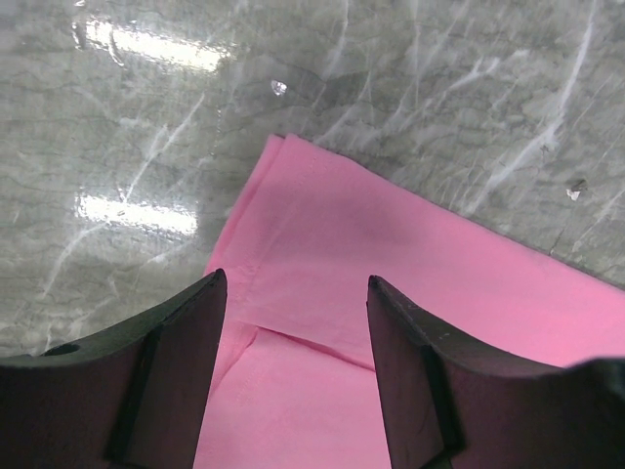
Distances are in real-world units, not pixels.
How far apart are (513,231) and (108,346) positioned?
0.706 ft

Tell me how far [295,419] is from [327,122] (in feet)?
0.610

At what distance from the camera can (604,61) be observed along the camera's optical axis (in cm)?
19.2

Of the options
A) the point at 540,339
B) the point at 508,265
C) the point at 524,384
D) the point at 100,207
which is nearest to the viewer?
the point at 524,384

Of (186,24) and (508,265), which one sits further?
(508,265)

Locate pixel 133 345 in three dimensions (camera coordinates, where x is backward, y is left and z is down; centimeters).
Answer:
(-7.8, 3.6, 2.2)

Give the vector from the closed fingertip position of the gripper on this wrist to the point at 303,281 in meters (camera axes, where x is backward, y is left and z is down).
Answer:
(-0.062, -0.002, 0.007)

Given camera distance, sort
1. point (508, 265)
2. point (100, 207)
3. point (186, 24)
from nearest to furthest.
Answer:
point (186, 24)
point (100, 207)
point (508, 265)

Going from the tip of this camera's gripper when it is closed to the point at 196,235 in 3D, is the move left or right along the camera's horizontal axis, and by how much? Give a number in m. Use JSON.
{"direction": "left", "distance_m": 0.052}

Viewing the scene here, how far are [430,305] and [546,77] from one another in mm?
136

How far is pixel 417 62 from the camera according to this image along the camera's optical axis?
0.587 feet

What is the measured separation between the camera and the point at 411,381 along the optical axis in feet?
0.281

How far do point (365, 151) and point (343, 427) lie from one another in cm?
18.3

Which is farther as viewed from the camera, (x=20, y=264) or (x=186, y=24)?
(x=20, y=264)

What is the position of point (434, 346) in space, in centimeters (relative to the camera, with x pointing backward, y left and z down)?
(-8.0, -2.6, 2.3)

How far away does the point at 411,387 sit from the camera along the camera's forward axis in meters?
0.086

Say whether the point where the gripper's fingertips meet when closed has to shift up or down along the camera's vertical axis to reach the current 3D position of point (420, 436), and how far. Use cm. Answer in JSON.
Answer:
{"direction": "down", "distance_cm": 2.4}

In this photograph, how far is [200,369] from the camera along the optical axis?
0.118 metres

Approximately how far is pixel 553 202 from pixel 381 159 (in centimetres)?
10.8

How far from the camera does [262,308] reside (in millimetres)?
213

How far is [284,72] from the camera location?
17.2cm

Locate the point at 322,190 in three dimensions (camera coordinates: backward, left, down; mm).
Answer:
(-194, -6, -24)

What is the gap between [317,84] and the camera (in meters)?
0.176

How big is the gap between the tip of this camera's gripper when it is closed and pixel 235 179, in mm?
67

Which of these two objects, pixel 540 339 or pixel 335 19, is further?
pixel 540 339

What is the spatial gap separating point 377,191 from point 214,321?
109 mm

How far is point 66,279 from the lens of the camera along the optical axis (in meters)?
0.193
